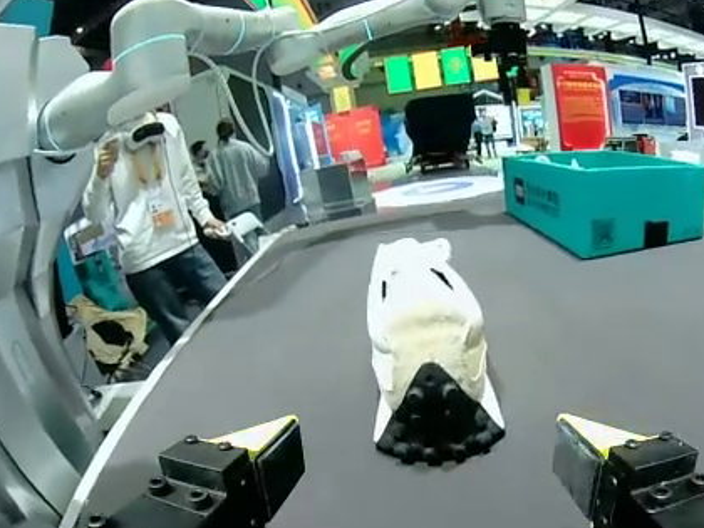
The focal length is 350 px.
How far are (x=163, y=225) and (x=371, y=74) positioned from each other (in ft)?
18.914

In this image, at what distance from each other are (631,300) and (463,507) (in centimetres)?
31.5

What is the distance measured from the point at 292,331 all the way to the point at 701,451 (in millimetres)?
453

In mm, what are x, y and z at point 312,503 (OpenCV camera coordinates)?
(-35, 157, 199)

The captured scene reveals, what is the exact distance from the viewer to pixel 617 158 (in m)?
0.645

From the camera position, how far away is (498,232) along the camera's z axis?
2.139 feet

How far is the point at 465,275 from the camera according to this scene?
493mm

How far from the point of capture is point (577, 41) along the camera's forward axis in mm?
5042

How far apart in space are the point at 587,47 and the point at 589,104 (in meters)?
1.686

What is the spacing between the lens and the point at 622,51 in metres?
4.629

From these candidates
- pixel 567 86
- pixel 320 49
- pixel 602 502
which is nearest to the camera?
pixel 602 502

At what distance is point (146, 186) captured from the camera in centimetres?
126.1

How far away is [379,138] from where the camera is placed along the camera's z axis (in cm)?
599.8

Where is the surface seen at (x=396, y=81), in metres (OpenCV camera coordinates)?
(0.620, -3.174, 5.566)

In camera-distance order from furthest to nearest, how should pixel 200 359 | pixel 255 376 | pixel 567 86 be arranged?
pixel 567 86, pixel 200 359, pixel 255 376

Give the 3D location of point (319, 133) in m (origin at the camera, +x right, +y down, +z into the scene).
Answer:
(-0.666, -2.357, 6.158)

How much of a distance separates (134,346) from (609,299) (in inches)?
84.79

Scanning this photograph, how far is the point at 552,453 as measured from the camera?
18.2cm

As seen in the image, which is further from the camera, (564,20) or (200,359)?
(564,20)

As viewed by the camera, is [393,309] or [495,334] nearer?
[393,309]

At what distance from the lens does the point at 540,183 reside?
0.559 m

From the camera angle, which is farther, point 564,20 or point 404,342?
point 564,20

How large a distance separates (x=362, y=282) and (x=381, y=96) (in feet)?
20.270
